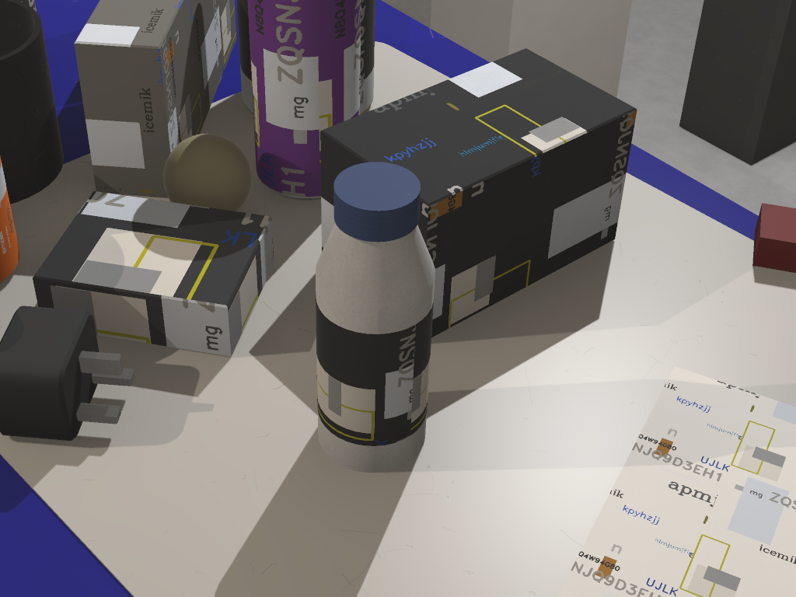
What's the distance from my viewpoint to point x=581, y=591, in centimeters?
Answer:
45.0 centimetres
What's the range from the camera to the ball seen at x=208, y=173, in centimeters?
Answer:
58.9 centimetres
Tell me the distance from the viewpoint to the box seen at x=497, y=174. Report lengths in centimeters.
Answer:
52.4 centimetres
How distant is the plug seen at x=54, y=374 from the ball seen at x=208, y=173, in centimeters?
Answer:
14.8 centimetres
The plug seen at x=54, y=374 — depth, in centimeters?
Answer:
47.7 centimetres
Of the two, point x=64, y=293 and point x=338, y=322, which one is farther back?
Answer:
point x=64, y=293
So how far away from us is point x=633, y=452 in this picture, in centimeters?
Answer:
50.5 centimetres
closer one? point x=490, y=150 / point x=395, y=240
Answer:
point x=395, y=240
